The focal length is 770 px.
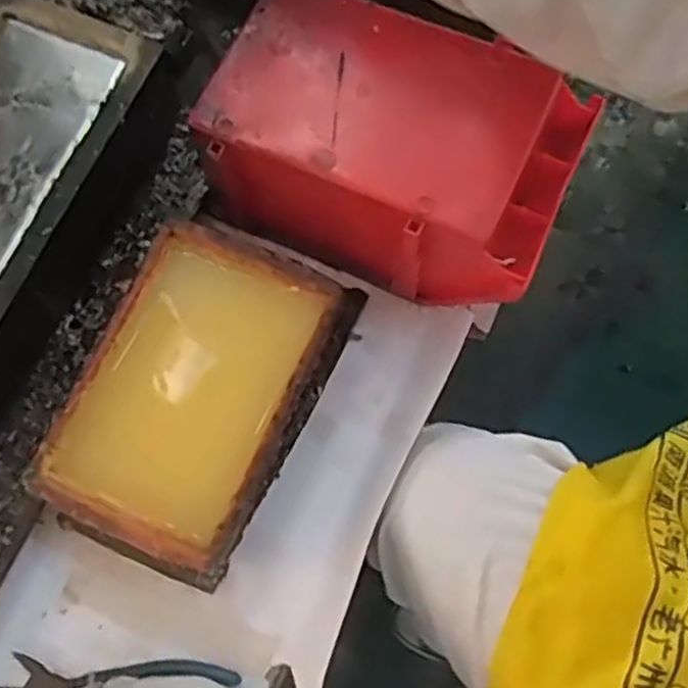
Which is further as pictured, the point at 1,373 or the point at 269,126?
the point at 1,373

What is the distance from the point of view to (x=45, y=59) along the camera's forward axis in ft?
1.77

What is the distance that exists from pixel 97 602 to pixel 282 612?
12.5 centimetres

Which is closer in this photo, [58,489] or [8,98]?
[58,489]

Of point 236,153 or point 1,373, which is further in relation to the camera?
point 1,373

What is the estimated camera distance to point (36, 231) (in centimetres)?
49.9

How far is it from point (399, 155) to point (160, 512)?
26.3cm

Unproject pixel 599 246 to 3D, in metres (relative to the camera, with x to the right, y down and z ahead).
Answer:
(0.480, -0.183, 1.463)

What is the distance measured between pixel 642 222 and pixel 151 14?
3.843 ft

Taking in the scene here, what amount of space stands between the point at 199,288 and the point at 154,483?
129 mm

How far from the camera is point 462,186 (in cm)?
46.9

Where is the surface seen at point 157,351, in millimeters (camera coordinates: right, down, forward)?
(-121, 5, 497)

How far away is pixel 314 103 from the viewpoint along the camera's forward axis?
491mm

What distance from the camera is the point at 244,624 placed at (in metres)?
0.50

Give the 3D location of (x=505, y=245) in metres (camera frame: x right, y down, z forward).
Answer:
(0.107, -0.065, 0.513)

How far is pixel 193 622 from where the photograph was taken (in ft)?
1.65

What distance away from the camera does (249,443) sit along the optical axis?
1.563 ft

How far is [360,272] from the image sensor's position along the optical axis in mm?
566

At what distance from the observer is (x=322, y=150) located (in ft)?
1.58

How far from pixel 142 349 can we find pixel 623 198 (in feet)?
4.06

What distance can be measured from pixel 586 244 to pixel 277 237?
102.8 cm
